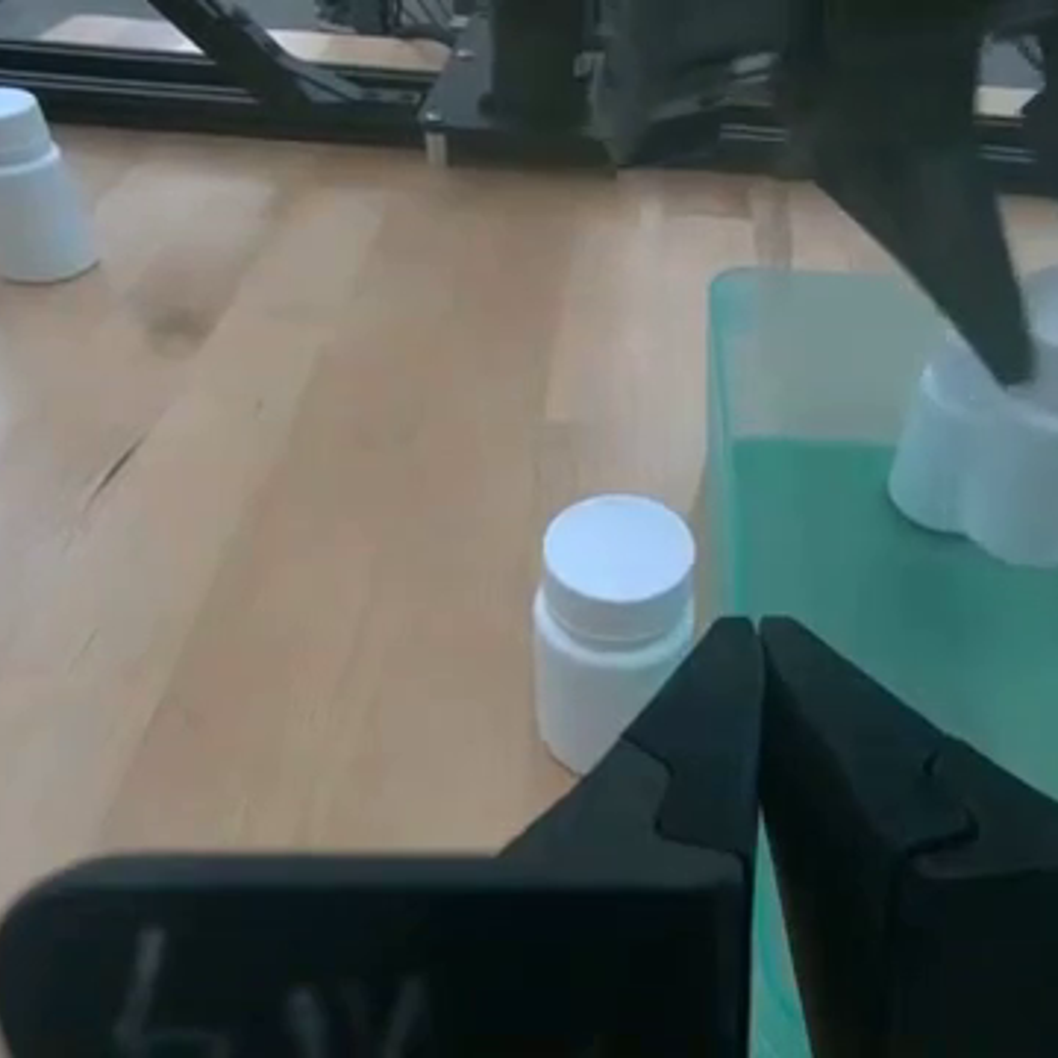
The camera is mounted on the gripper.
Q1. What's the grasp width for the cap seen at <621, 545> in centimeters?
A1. roughly 3.3 centimeters

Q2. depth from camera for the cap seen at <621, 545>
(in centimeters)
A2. roughly 22.0 centimeters

